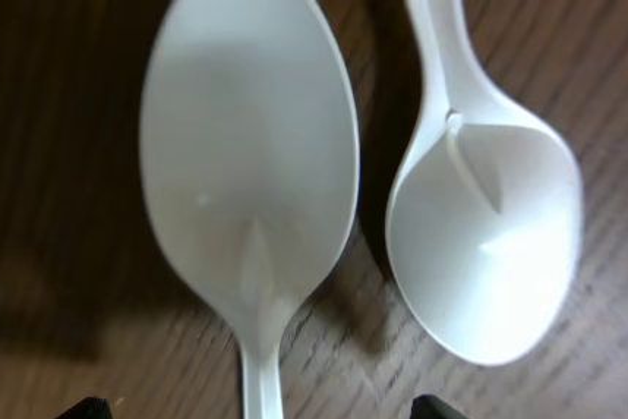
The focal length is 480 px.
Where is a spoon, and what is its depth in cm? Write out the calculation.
Location: (483, 226)
Edge pixels: (399, 175), (581, 193)
Size in the image = √((581 - 399)² + (193 - 175)²) = 183 px
Real size ≈ 3.6 cm
Depth = focal length × real size / size in the image = 480 × 3.6 / 183 = 9.4 cm
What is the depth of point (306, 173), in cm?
9.0
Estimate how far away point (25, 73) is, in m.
0.09
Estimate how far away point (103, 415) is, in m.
0.09
